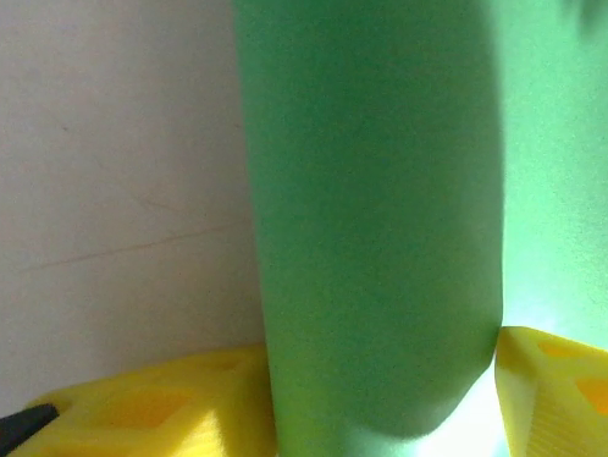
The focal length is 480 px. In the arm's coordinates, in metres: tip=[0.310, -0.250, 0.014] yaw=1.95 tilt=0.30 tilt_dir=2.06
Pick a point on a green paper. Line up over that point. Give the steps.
Green paper: at (436, 27)
Where the gripper would land: (381, 351)
Error right in the picture ≈ 0.005 m
Error up in the picture ≈ 0.062 m
Picture right, in the arm's axes = (cos(yaw), sin(yaw)) = (cos(1.95), sin(1.95)) = (-0.370, 0.929)
Picture up, in the arm's axes = (-sin(yaw), cos(yaw)) = (-0.929, -0.370)
Move = error right · picture right + error up · picture up = 0.005 · (-0.370, 0.929) + 0.062 · (-0.929, -0.370) = (-0.059, -0.018) m
Goal = tip + move = (0.310, -0.250) + (-0.059, -0.018) = (0.251, -0.268) m
Distance to move = √((-0.059)² + (-0.018)²) = 0.062 m
Lined up to begin with (within 0.02 m)? 0.062 ≥ 0.02, so no
